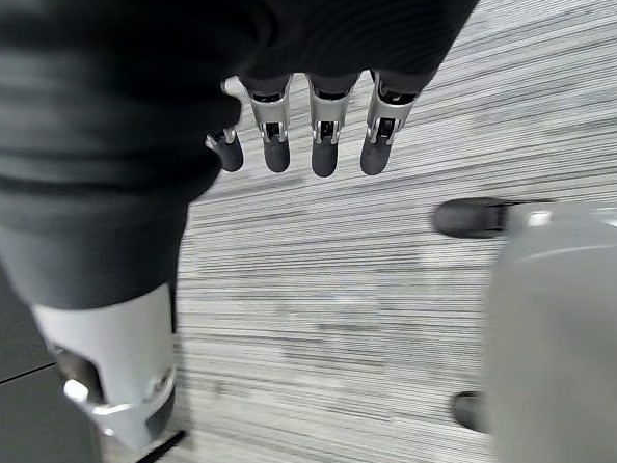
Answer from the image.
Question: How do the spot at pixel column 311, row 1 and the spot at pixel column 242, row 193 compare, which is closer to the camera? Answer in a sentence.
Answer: I'd say the spot at pixel column 311, row 1.

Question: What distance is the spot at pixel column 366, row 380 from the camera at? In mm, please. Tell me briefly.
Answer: About 657 mm.

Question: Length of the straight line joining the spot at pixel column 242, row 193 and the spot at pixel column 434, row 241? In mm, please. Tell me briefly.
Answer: Looks like 432 mm.

